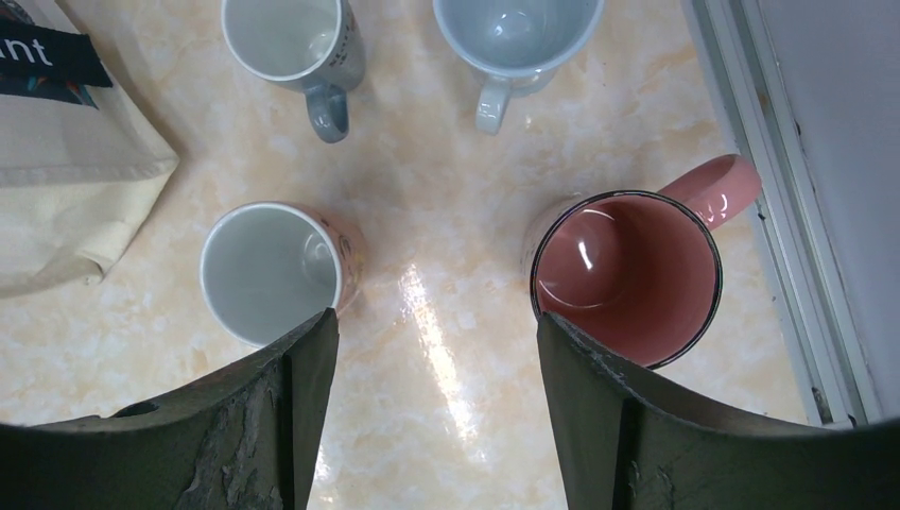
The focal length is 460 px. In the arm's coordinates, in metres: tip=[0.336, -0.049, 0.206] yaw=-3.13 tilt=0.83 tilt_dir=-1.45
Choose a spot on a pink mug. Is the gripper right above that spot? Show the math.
Pink mug: at (620, 260)
Spot straight below the gripper: (475, 273)
Offset right in the picture ≈ 0.101 m
Offset up in the picture ≈ 0.011 m
Picture right, in the arm's axes = (cos(yaw), sin(yaw)) = (cos(-3.13), sin(-3.13)) = (-1.000, -0.012)
Picture up, in the arm's axes = (-sin(yaw), cos(yaw)) = (0.012, -1.000)
Move = offset right × picture right + offset up × picture up = 0.101 × (-1.000, -0.012) + 0.011 × (0.012, -1.000) = (-0.101, -0.012) m
Goal = tip + move = (0.336, -0.049) + (-0.101, -0.012) = (0.235, -0.061) m
Distance to move = √((-0.101)² + (-0.012)²) = 0.102 m
Lined up (within 0.02 m)? 0.102 ≥ 0.02, so no
